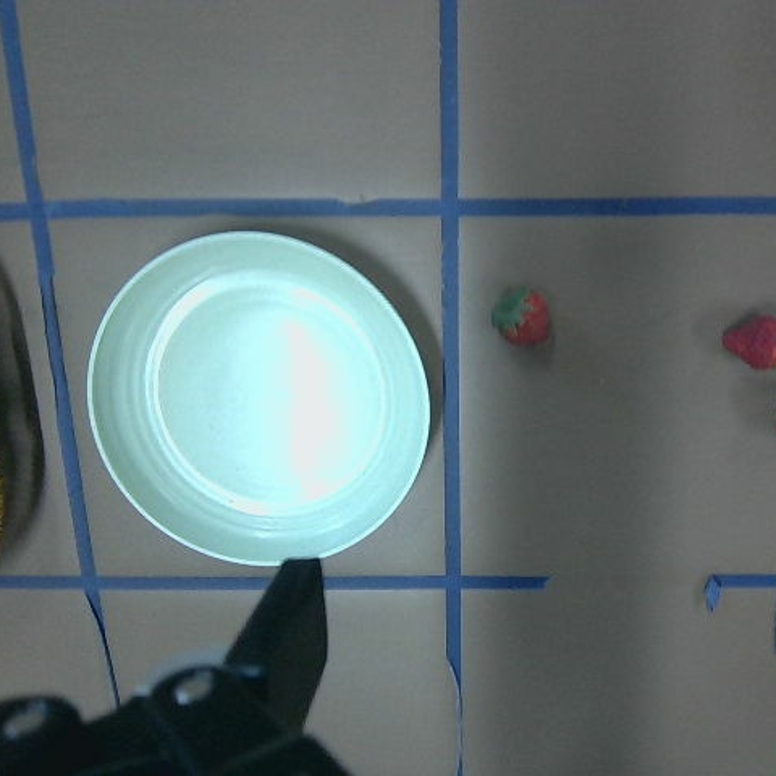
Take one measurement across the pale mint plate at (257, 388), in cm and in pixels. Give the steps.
Real size ~ 19.3 cm
Opposite edges: (92, 421), (422, 373)
Size in the image = sqrt((422 - 92)**2 + (421 - 373)**2) = 333 px
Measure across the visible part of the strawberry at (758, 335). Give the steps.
Real size ~ 3.1 cm
Opposite edges: (758, 316), (758, 369)
Size in the image = 369 - 316 = 53 px
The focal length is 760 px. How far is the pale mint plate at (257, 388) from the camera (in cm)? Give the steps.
Distance from the camera = focal length * real size / size in the image = 760 * 19.3 / 333 = 44.0 cm
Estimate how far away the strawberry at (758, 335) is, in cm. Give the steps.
Distance from the camera = focal length * real size / size in the image = 760 * 3.1 / 53 = 44.5 cm
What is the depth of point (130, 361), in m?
0.44
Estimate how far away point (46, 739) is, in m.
0.09
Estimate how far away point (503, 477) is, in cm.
47.3
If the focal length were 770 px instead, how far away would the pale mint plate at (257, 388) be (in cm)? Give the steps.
Distance from the camera = focal length * real size / size in the image = 770 * 19.3 / 333 = 44.6 cm
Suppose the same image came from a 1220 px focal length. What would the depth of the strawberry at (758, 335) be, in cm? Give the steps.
Distance from the camera = focal length * real size / size in the image = 1220 * 3.1 / 53 = 71.4 cm
